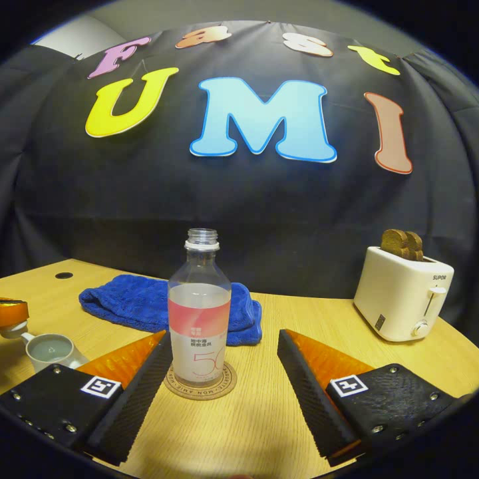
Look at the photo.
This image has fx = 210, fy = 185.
(1) Would the white toaster survive a crop that discards the right half of the image?
Solution: no
(2) For someone facing the lens head-on, which arm, left or right, would have to reach across their body to touch the white toaster?
Solution: right
